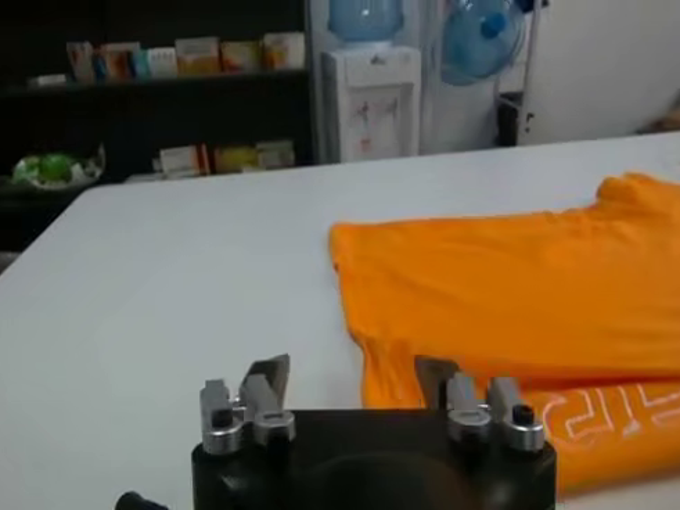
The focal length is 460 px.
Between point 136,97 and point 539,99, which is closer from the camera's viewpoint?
point 136,97

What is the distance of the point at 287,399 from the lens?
29.2cm

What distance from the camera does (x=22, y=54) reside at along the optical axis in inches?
63.97

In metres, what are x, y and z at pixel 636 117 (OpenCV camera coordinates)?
(1.420, -0.659, 2.177)

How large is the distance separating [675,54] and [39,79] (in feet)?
8.643

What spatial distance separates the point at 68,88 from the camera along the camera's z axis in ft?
5.010

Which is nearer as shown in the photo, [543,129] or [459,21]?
[459,21]

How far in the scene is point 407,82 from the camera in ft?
5.134

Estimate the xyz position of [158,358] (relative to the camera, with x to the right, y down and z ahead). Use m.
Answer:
(-0.134, 0.076, 0.332)

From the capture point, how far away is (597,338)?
325 mm

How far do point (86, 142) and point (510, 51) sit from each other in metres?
1.603

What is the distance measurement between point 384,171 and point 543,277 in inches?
13.10

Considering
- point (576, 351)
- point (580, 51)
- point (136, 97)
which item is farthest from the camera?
point (580, 51)

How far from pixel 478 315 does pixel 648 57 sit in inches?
91.36

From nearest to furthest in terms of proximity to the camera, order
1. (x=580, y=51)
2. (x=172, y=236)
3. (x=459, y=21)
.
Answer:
(x=172, y=236)
(x=459, y=21)
(x=580, y=51)

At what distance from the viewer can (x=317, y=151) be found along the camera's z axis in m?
1.852

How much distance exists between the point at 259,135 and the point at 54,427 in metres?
1.709

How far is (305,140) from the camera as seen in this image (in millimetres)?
1912

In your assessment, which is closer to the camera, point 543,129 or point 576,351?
point 576,351

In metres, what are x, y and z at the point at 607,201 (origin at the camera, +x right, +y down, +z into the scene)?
(0.305, -0.061, 0.518)

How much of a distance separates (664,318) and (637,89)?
7.395ft

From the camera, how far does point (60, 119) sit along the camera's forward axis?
1.716m

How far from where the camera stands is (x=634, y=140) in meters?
0.751
